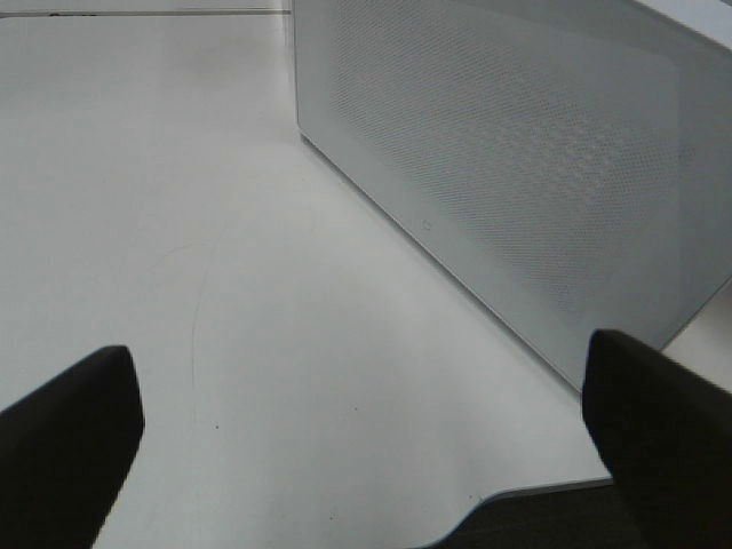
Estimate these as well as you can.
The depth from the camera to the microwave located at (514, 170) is 33.8cm.
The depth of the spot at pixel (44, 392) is 9.6cm.
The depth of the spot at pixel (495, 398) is 39.4cm.
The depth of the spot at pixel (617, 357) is 10.8cm.
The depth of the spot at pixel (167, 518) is 33.4cm.
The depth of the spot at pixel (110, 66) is 61.8cm.
